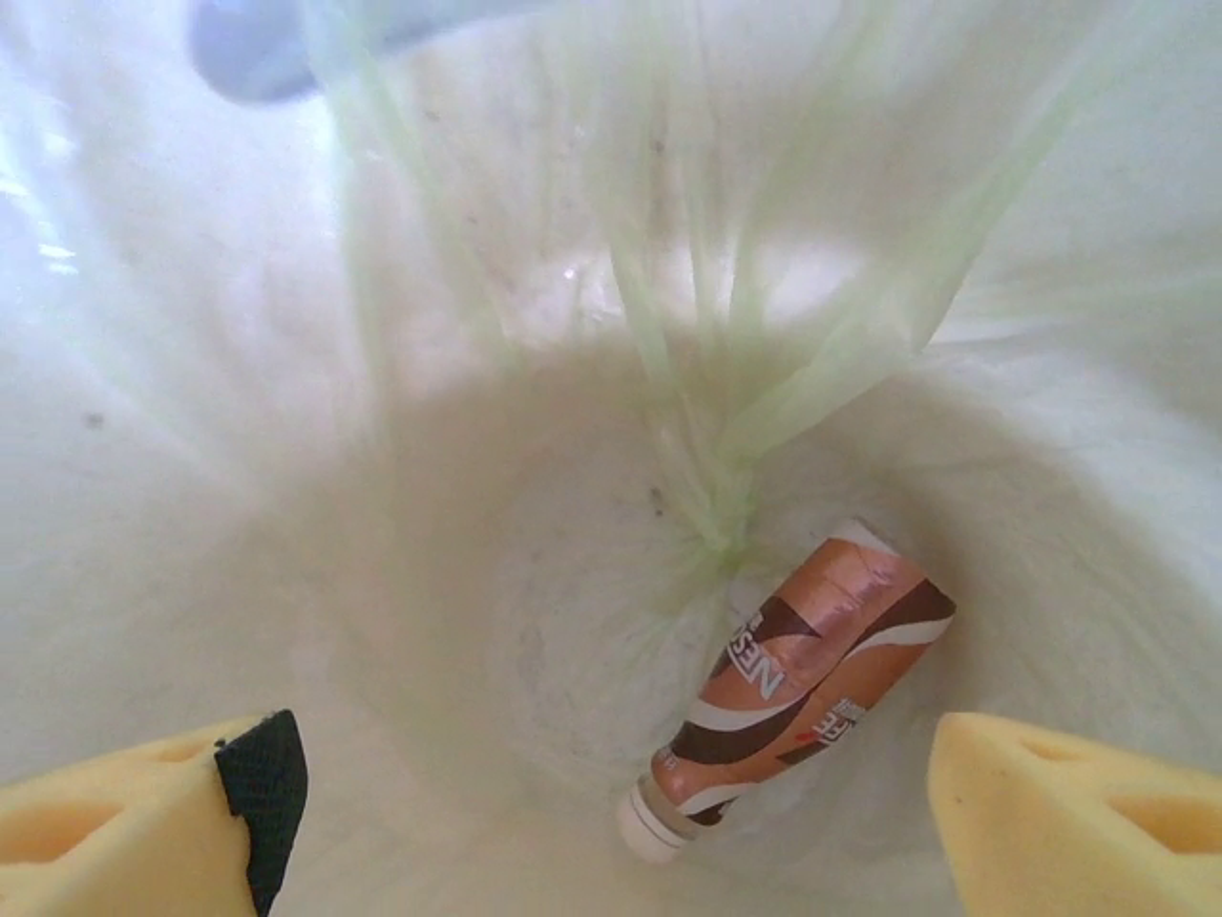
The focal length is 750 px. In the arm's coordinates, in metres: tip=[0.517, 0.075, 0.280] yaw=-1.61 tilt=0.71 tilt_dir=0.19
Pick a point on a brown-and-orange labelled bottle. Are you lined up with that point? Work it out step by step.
Brown-and-orange labelled bottle: pixel (854, 616)
Spot straight below the gripper: (712, 678)
Offset right in the image ≈ 0.054 m
Offset up in the image ≈ 0.023 m
Image right, in the arm's axes = (cos(yaw), sin(yaw)) = (cos(-1.61), sin(-1.61)) = (-0.039, -0.999)
Image up, in the arm's axes = (-sin(yaw), cos(yaw)) = (0.999, -0.039)
Move = offset right × image right + offset up × image up = 0.054 × (-0.039, -0.999) + 0.023 × (0.999, -0.039) = (0.021, -0.055) m
Target = tip + move = (0.517, 0.075) + (0.021, -0.055) = (0.538, 0.020) m
Length of the move = √(0.021² + (-0.055)²) = 0.059 m
Lined up (within 0.02 m)? 0.059 ≥ 0.02, so no
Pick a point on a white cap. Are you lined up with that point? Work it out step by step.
White cap: pixel (642, 830)
Spot straight below the gripper: (712, 678)
Offset right in the image ≈ -0.032 m
Offset up in the image ≈ -0.061 m
Image right, in the arm's axes = (cos(yaw), sin(yaw)) = (cos(-1.61), sin(-1.61)) = (-0.039, -0.999)
Image up, in the arm's axes = (-sin(yaw), cos(yaw)) = (0.999, -0.039)
Move = offset right × image right + offset up × image up = -0.032 × (-0.039, -0.999) + (-0.061) × (0.999, -0.039) = (-0.060, 0.034) m
Target = tip + move = (0.517, 0.075) + (-0.060, 0.034) = (0.457, 0.109) m
Length of the move = √((-0.060)² + 0.034²) = 0.069 m
Lined up (within 0.02 m)? 0.069 ≥ 0.02, so no
